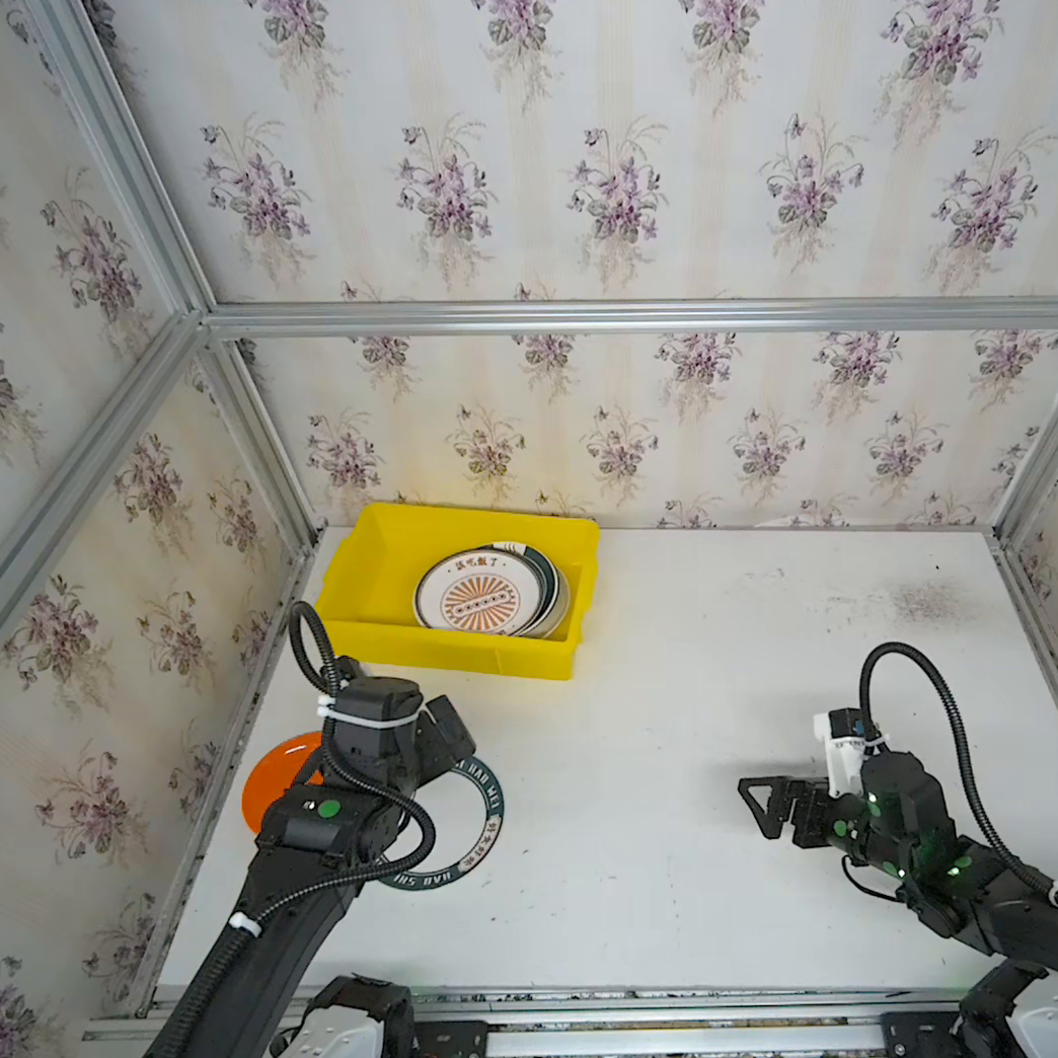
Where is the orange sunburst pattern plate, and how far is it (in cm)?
(483, 591), 108.0 cm
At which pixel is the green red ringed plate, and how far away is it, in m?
(551, 610), 1.067 m
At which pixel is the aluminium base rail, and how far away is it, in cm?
(725, 1038), 76.8 cm
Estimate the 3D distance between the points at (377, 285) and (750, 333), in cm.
52.0
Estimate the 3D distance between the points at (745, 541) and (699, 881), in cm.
58.2
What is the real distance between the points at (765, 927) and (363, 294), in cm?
96.2
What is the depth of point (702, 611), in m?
1.128
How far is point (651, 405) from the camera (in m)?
1.137
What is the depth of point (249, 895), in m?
0.491
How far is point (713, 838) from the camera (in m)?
0.914
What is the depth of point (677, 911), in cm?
84.3
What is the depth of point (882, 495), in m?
1.258
